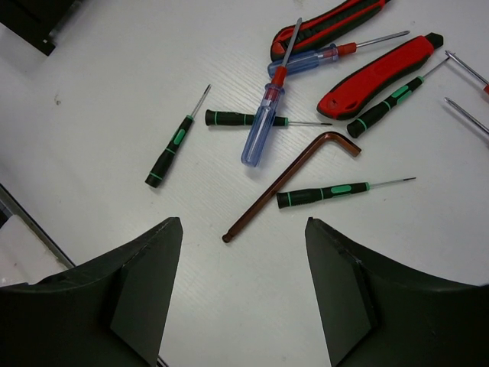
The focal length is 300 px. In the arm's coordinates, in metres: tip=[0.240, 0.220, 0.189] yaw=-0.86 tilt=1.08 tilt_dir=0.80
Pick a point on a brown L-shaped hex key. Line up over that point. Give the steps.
Brown L-shaped hex key: pixel (345, 143)
Spot straight below the gripper: (275, 237)
Gap right in the image ≈ 0.080 m
Gap up in the image ≈ 0.097 m
Image right, in the arm's axes = (cos(yaw), sin(yaw)) = (cos(-0.86), sin(-0.86)) = (0.652, -0.758)
Image up, in the arm's axes = (-sin(yaw), cos(yaw)) = (0.758, 0.652)
Move = gap right × image right + gap up × image up = 0.080 × (0.652, -0.758) + 0.097 × (0.758, 0.652) = (0.126, 0.003) m
Goal = tip + move = (0.240, 0.220) + (0.126, 0.003) = (0.366, 0.223) m
Length of the move = √(0.126² + 0.003²) = 0.126 m
Already lined up (within 0.02 m)? 0.126 ≥ 0.02, so no
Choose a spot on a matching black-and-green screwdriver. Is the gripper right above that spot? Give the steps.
Matching black-and-green screwdriver: pixel (309, 195)
Spot straight below the gripper: (275, 237)
Gap right in the image ≈ 0.039 m
Gap up in the image ≈ 0.043 m
Image right, in the arm's axes = (cos(yaw), sin(yaw)) = (cos(-0.86), sin(-0.86)) = (0.652, -0.758)
Image up, in the arm's axes = (-sin(yaw), cos(yaw)) = (0.758, 0.652)
Move = gap right × image right + gap up × image up = 0.039 × (0.652, -0.758) + 0.043 × (0.758, 0.652) = (0.058, -0.002) m
Goal = tip + move = (0.240, 0.220) + (0.058, -0.002) = (0.298, 0.218) m
Length of the move = √(0.058² + (-0.002)²) = 0.058 m
Lined up (within 0.02 m)? 0.058 ≥ 0.02, so no
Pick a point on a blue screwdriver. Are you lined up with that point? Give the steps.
Blue screwdriver: pixel (263, 118)
Spot straight below the gripper: (275, 237)
Gap right in the image ≈ -0.005 m
Gap up in the image ≈ 0.124 m
Image right, in the arm's axes = (cos(yaw), sin(yaw)) = (cos(-0.86), sin(-0.86)) = (0.652, -0.758)
Image up, in the arm's axes = (-sin(yaw), cos(yaw)) = (0.758, 0.652)
Move = gap right × image right + gap up × image up = -0.005 × (0.652, -0.758) + 0.124 × (0.758, 0.652) = (0.091, 0.085) m
Goal = tip + move = (0.240, 0.220) + (0.091, 0.085) = (0.331, 0.305) m
Length of the move = √(0.091² + 0.085²) = 0.125 m
Lined up (within 0.02 m)? 0.125 ≥ 0.02, so no
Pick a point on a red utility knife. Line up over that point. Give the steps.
Red utility knife: pixel (355, 91)
Spot straight below the gripper: (275, 237)
Gap right in the image ≈ 0.093 m
Gap up in the image ≈ 0.152 m
Image right, in the arm's axes = (cos(yaw), sin(yaw)) = (cos(-0.86), sin(-0.86)) = (0.652, -0.758)
Image up, in the arm's axes = (-sin(yaw), cos(yaw)) = (0.758, 0.652)
Move = gap right × image right + gap up × image up = 0.093 × (0.652, -0.758) + 0.152 × (0.758, 0.652) = (0.176, 0.029) m
Goal = tip + move = (0.240, 0.220) + (0.176, 0.029) = (0.416, 0.249) m
Length of the move = √(0.176² + 0.029²) = 0.178 m
Already lined up (within 0.02 m)? 0.178 ≥ 0.02, so no
